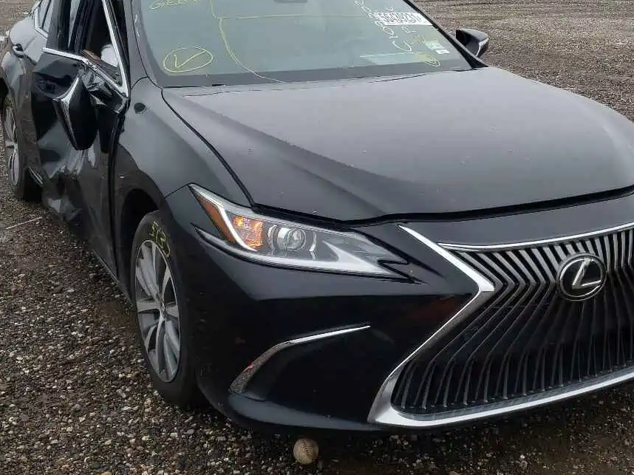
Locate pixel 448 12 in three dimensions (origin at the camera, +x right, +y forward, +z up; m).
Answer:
(3.27, 21.80, 5.59)

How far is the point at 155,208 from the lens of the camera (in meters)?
3.22

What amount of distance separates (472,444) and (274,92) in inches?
62.2

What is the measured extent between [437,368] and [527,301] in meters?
0.34

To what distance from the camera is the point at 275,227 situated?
2730 millimetres

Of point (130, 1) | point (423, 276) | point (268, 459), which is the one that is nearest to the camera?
point (423, 276)

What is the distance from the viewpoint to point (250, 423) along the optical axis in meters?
2.81

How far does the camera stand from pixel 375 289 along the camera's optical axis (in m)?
2.59

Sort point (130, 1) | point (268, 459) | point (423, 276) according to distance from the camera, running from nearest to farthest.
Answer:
point (423, 276) → point (268, 459) → point (130, 1)

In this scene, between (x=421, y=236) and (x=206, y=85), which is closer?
(x=421, y=236)

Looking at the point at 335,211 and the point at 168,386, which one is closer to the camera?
the point at 335,211

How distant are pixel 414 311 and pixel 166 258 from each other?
3.23 ft

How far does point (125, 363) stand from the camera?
12.5 feet

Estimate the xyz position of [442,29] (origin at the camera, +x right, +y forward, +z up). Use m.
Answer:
(0.68, 4.75, 1.12)

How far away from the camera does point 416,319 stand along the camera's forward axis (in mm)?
2577

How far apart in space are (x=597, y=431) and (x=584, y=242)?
0.90 metres

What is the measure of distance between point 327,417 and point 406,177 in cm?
79

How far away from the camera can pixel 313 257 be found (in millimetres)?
2674

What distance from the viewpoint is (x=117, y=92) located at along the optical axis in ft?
12.3

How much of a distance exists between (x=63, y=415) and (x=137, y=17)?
1.81 m

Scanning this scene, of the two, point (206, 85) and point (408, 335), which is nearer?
point (408, 335)

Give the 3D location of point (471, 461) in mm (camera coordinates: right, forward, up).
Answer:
(536, 3098, -778)

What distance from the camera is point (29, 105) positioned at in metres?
4.99
